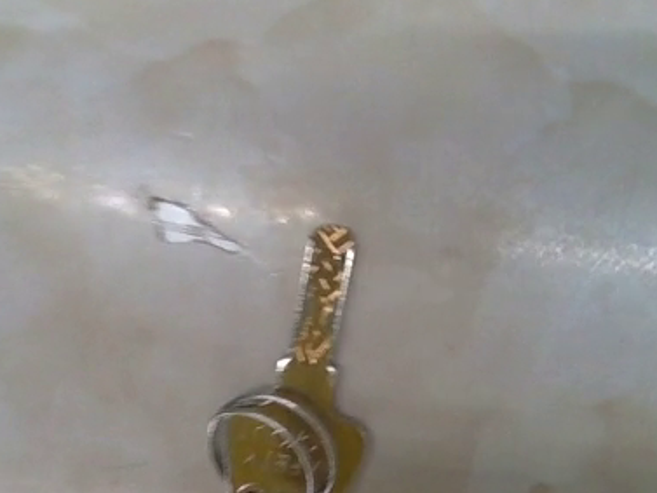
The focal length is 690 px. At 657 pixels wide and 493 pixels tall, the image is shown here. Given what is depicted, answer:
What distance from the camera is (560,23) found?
0.354 ft

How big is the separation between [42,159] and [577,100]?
0.286ft

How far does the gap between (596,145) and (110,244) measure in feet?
0.26

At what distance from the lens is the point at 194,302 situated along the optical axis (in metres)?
0.12

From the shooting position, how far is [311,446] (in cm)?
10.9

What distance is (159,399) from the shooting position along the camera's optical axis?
0.384ft

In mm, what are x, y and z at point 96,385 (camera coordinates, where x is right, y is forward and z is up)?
(-41, 118, -25)

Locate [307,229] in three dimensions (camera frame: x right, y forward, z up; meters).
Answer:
(-0.004, 0.113, 0.003)

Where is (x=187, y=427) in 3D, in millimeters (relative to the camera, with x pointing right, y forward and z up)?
(-25, 117, -32)

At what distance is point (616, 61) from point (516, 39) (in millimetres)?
15

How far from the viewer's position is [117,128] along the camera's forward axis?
11.5 centimetres

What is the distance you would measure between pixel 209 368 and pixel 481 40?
68 millimetres

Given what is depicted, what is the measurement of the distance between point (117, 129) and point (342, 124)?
38 mm

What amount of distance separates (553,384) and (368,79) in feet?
0.18

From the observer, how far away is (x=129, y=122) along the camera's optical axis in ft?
0.38

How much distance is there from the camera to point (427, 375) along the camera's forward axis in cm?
11.2

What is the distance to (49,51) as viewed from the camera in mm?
115

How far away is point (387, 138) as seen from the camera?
0.364 feet
